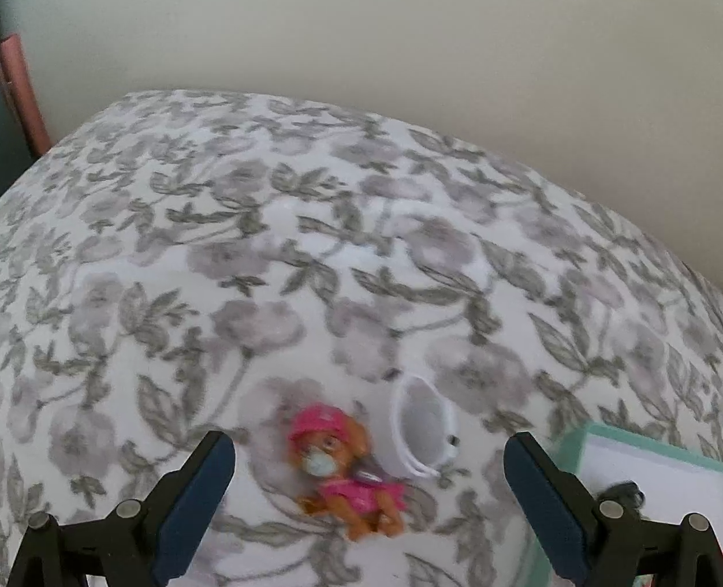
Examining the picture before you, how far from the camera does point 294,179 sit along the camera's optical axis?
0.340 m

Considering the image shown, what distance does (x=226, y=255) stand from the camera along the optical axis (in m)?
0.269

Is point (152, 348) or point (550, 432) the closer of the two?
point (550, 432)

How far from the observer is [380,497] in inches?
6.42

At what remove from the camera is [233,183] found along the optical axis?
33.8 cm

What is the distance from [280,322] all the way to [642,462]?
296 mm

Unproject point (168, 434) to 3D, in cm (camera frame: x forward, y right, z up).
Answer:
(19.3, -12.7, -8.8)

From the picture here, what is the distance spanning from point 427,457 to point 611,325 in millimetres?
202

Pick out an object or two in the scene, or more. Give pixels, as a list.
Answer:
- white watch band [423,426]

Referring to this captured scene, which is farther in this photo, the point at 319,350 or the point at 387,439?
the point at 319,350

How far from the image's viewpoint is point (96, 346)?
0.739 ft

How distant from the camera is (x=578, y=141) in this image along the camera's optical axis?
345 millimetres

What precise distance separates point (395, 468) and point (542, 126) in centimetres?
40.7

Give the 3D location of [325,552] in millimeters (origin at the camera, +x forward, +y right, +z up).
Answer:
(160, -21, -144)

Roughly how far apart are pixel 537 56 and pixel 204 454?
458 millimetres

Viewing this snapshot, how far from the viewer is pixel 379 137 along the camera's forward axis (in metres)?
0.394

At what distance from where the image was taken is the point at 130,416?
0.197 metres

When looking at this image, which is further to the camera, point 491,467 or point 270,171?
point 270,171
